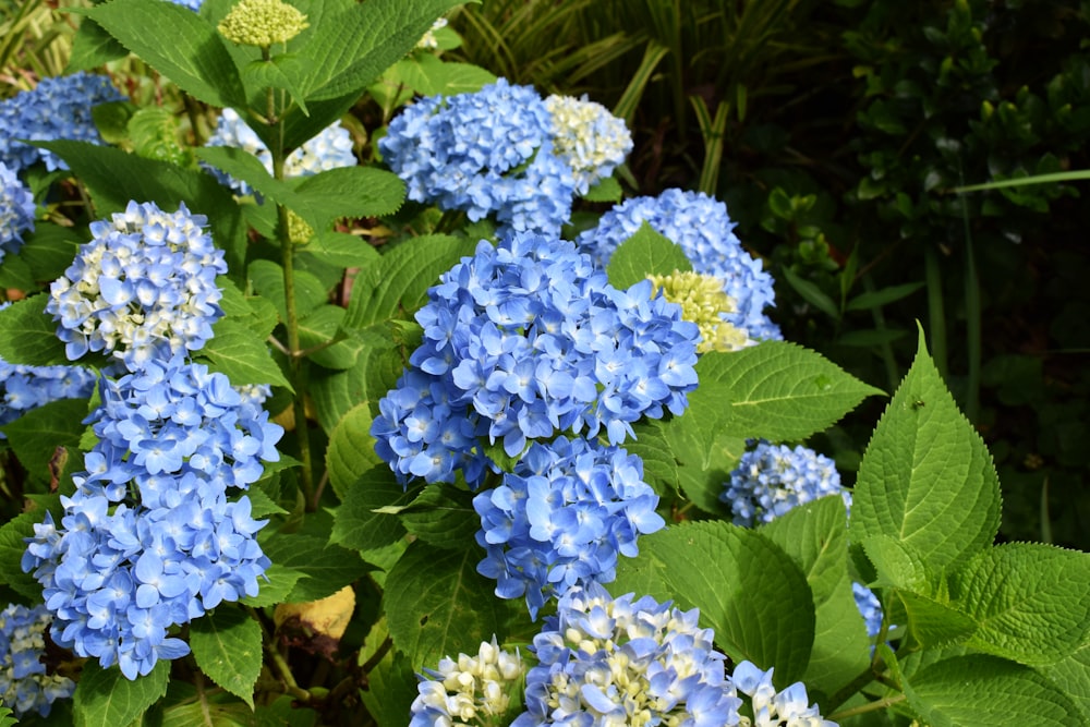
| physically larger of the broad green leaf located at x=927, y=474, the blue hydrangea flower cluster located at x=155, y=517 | the blue hydrangea flower cluster |
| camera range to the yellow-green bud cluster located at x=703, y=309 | 104.2 centimeters |
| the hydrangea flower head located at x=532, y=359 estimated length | 17.5 centimeters |
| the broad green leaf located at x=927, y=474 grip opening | 8.5 centimeters |
